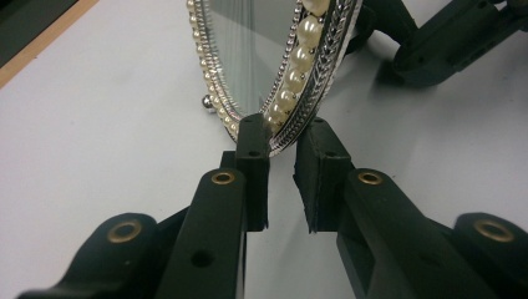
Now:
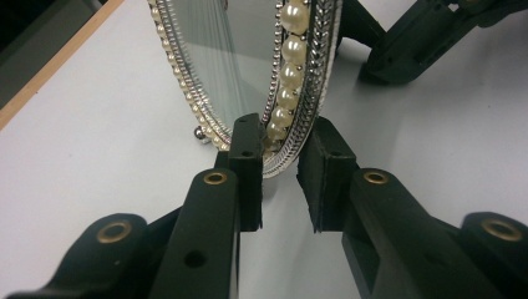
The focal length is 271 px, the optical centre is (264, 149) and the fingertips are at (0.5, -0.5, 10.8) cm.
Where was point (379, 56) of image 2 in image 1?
[407, 55]
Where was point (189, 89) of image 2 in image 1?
[205, 55]
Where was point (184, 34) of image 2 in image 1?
out of view
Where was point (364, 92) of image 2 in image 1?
[384, 91]
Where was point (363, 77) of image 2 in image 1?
[385, 77]
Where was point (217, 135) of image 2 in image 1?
[223, 106]
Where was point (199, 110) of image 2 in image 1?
[211, 78]
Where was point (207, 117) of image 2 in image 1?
[217, 87]
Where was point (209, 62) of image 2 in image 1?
[229, 31]
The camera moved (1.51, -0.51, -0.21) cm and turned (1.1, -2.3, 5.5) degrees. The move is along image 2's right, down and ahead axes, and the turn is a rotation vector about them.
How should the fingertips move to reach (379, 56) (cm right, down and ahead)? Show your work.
Match in image 1: (407, 55)
Lens distortion: small
Corrected for the turn = (407, 55) rotated by (-1.1, 2.3, -5.5) degrees = (410, 45)
Parallax in x = 410 - 379 = 31 px
Pixels from centre = 410 - 264 = 146 px
Depth = (focal length * move right - pixels from centre * move ahead) / parallax = (271 * 1.51 - 146 * (-0.21)) / 31 = (409.21 - (-30.66)) / 31 = 439.87 / 31 = 14.2 cm
Right of the camera = (x - centre x) * depth / focal length = (379 - 264) * 14.2 / 271 = 6.0 cm
Down from the camera = (y - centre y) * depth / focal length = (56 - 149) * 14.2 / 271 = -4.9 cm
From the fingertips = (right, down, depth) - fingertips = (6.0, -4.9, 14.2) - (0.5, -0.5, 10.8) = (5.5, -4.4, 3.4) cm
Between the fingers? no
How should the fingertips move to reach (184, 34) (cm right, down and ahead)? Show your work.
Match in image 1: out of view, so can't triangulate
Estimated depth ~ 14.3 cm
Right of the camera = (x - centre x) * depth / focal length = (184 - 264) * 14.3 / 271 = -4.2 cm
Down from the camera = (y - centre y) * depth / focal length = (34 - 149) * 14.3 / 271 = -6.1 cm
From the fingertips = (right, down, depth) - fingertips = (-4.2, -6.1, 14.3) - (0.5, -0.5, 10.8) = (-4.7, -5.6, 3.5) cm
Between the fingers? no
